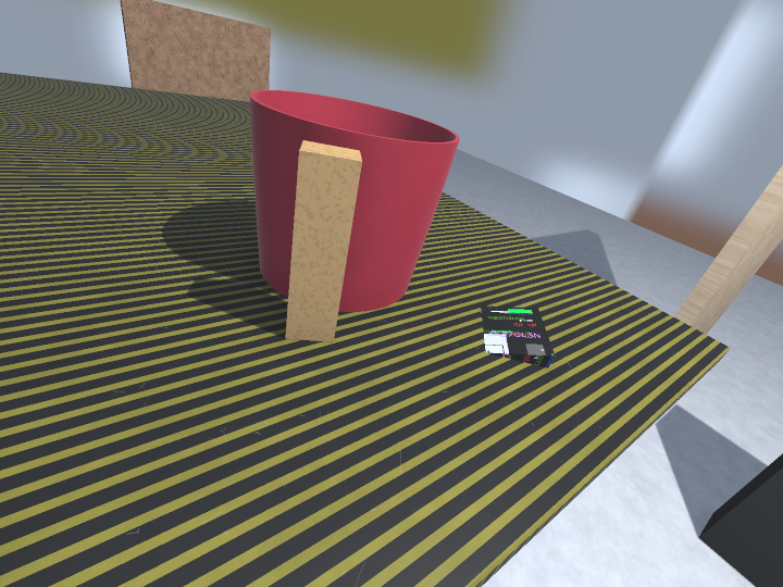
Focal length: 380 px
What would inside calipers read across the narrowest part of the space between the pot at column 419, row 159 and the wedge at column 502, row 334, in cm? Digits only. 10.2
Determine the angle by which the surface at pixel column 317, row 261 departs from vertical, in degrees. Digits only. 0
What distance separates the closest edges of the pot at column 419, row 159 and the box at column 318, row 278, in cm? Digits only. 1.0
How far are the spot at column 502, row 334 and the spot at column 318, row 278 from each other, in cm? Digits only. 23.9
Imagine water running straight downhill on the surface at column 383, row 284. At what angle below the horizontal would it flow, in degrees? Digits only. 85
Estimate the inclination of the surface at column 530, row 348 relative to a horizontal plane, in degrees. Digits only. 15
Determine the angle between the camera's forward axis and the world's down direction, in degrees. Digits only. 59
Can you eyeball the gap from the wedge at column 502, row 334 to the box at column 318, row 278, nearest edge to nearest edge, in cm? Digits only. 17.2
